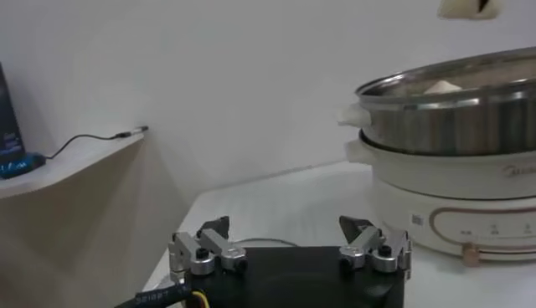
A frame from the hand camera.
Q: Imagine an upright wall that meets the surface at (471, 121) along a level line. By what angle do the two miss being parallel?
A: about 0 deg
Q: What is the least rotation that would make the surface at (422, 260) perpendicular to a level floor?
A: about 90 deg
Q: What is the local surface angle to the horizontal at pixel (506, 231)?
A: about 87 deg
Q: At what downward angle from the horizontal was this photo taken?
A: about 17 deg
